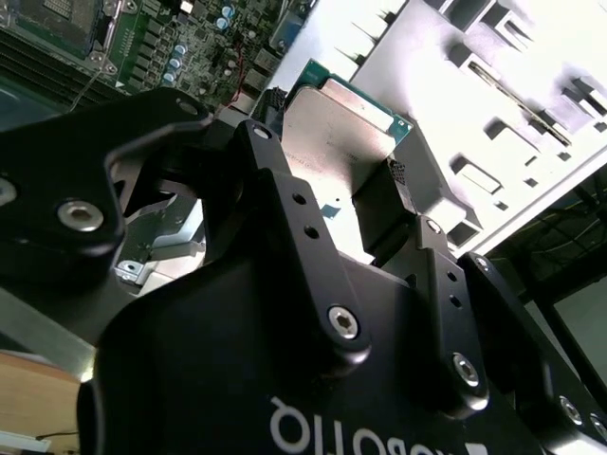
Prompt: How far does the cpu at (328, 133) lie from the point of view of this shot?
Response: 0.152 meters

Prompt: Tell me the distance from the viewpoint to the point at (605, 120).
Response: 0.369 meters

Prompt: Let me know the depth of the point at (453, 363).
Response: 0.076 meters

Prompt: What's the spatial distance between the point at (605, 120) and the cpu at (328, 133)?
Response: 0.370 meters

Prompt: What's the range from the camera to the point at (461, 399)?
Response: 0.071 meters

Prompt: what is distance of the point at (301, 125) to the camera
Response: 0.149 meters

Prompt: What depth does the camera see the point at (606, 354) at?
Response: 1.217 meters

